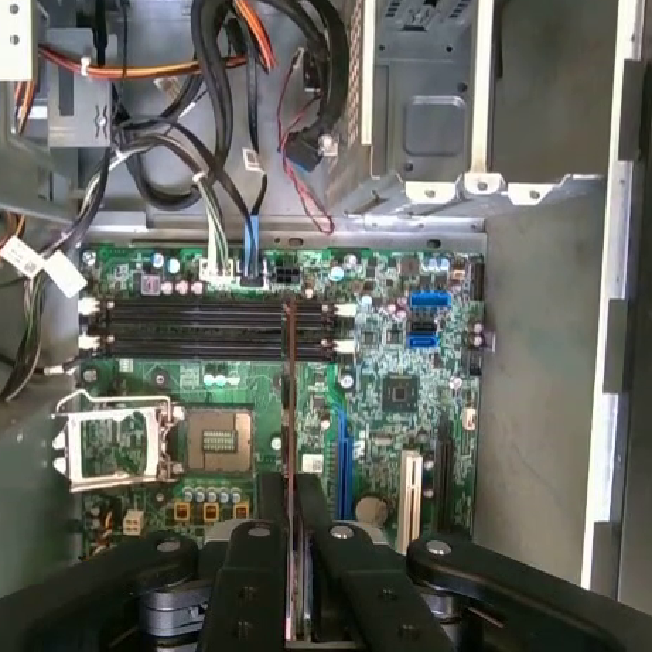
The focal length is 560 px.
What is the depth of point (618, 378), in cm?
18.6
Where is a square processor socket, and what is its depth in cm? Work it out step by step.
Position in the image: (221, 433)
Edge pixels: (187, 439), (251, 439)
Apparent span = 251 − 187 = 64 px
Actual span ≈ 3.9 cm
Depth = focal length × actual span ÷ apparent span = 560 × 3.9 ÷ 64 = 34.1 cm
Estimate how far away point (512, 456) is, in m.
0.304
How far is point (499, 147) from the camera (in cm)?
32.1
